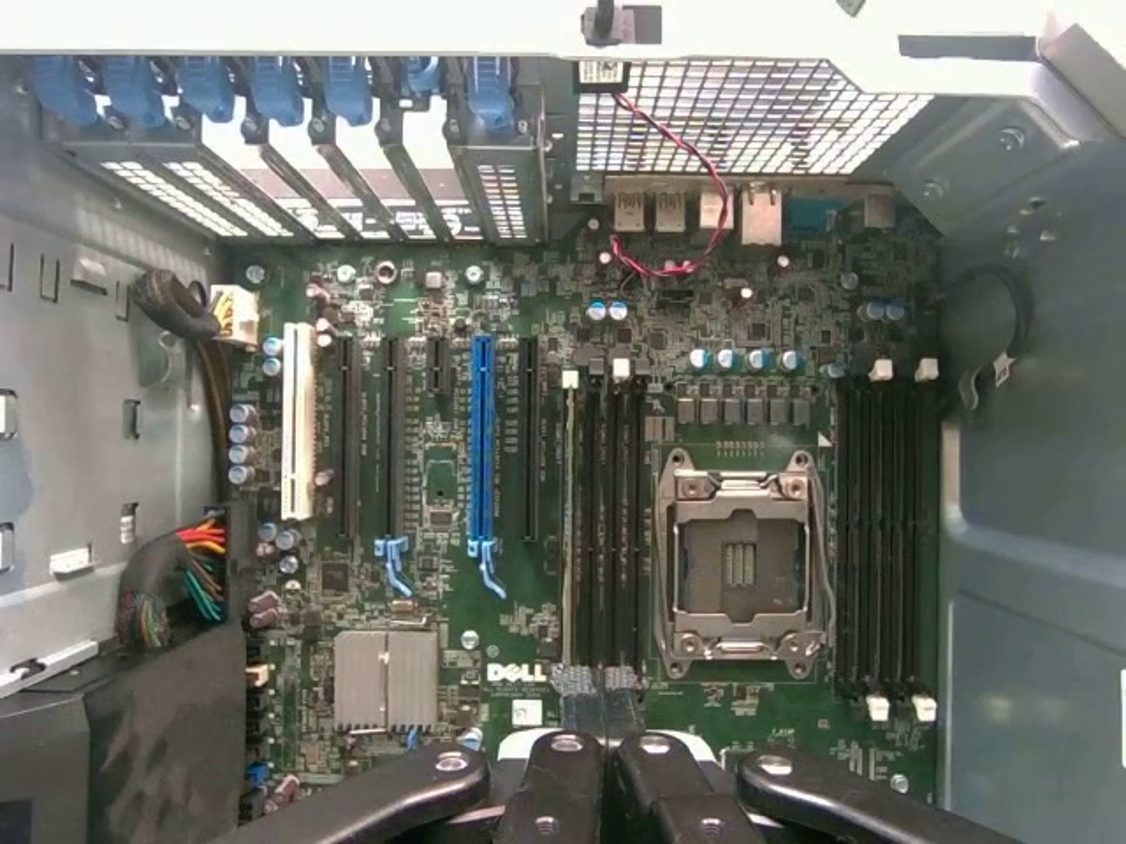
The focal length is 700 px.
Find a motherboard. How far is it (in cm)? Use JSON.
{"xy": [565, 491], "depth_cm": 31.4}
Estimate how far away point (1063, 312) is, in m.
0.240
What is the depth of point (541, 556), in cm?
31.5
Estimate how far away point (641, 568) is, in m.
0.313
